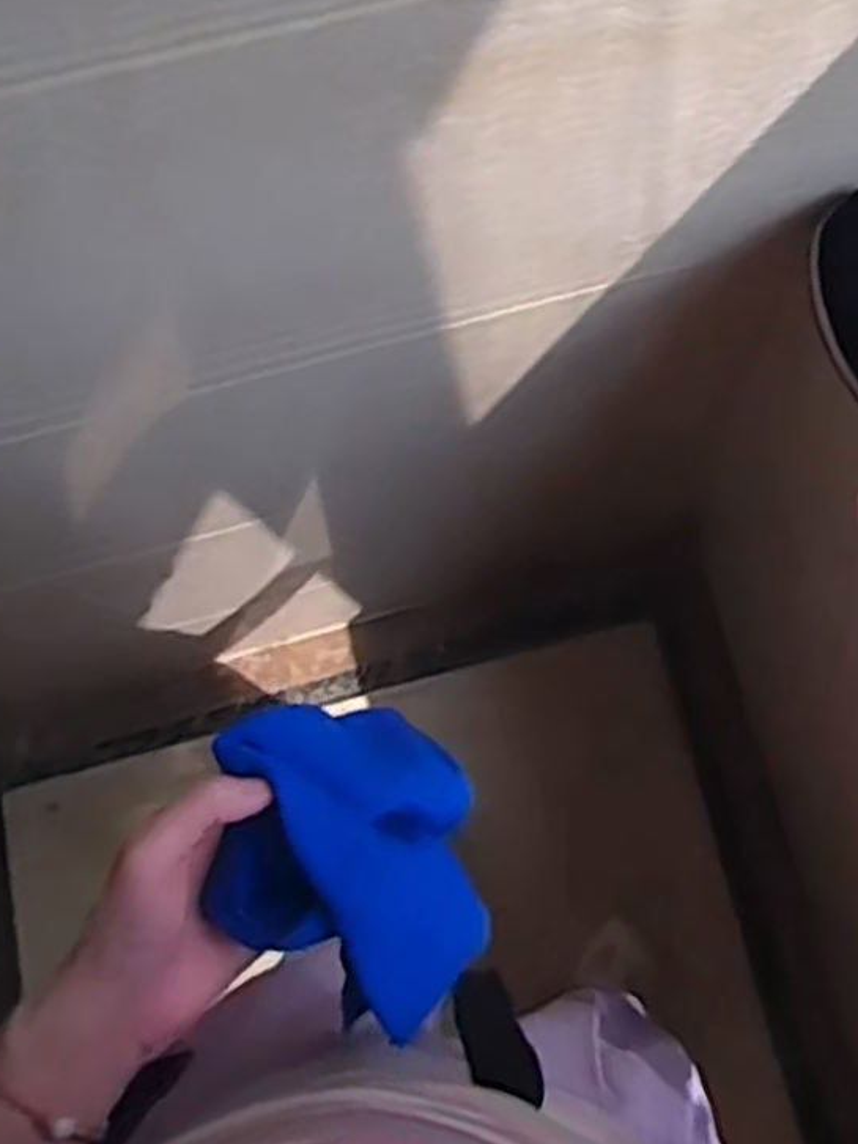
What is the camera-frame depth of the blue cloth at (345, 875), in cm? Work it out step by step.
Opposite edges: (388, 708), (390, 1041)
Actual span parallel to the image plane ~ 14.3 cm
Span in the image = sqrt((390 - 388)**2 + (1041 - 708)**2) = 333 px
Focal length ~ 1090 px
Distance from the camera = focal length * actual span / span in the image = 1090 * 14.3 / 333 = 46.8 cm
